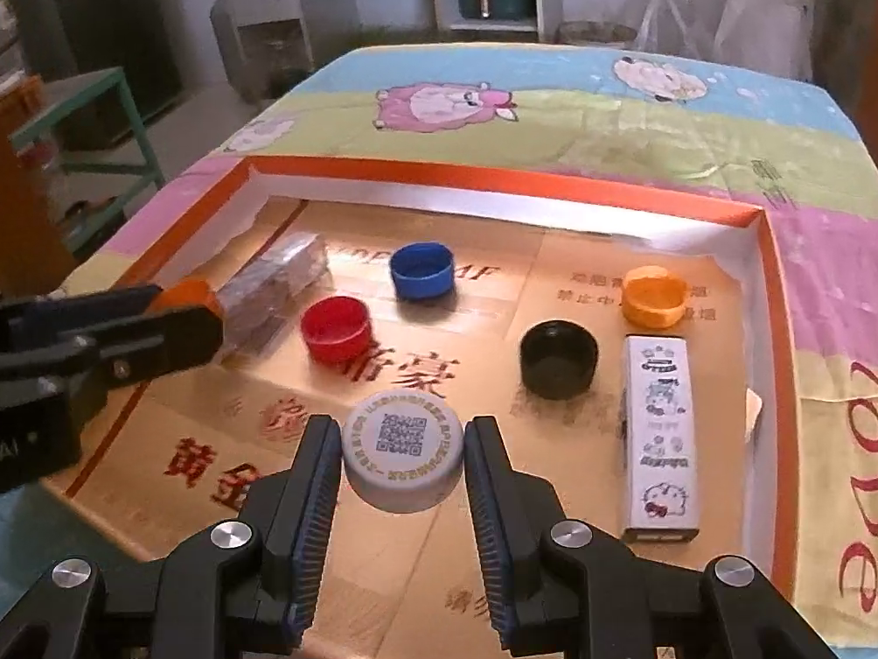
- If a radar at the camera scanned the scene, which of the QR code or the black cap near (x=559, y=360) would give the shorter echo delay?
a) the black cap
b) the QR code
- b)
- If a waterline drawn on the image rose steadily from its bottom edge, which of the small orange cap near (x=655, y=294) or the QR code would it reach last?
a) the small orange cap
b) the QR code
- a)
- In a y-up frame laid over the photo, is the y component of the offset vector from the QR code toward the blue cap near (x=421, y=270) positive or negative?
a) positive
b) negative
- a)
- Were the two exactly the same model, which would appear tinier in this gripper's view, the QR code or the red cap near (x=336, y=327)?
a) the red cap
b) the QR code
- a)
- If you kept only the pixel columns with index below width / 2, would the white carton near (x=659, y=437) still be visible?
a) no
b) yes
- a)
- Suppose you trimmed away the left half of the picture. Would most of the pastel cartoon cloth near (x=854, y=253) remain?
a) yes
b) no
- a)
